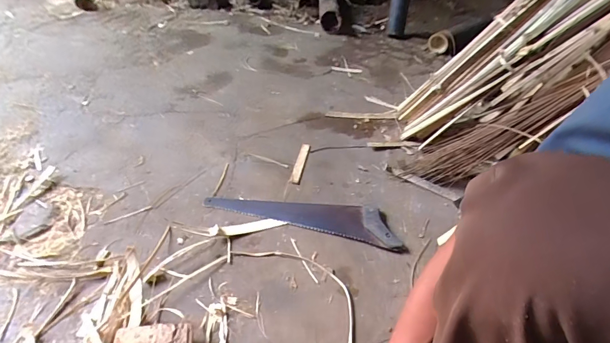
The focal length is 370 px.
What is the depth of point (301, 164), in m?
0.938
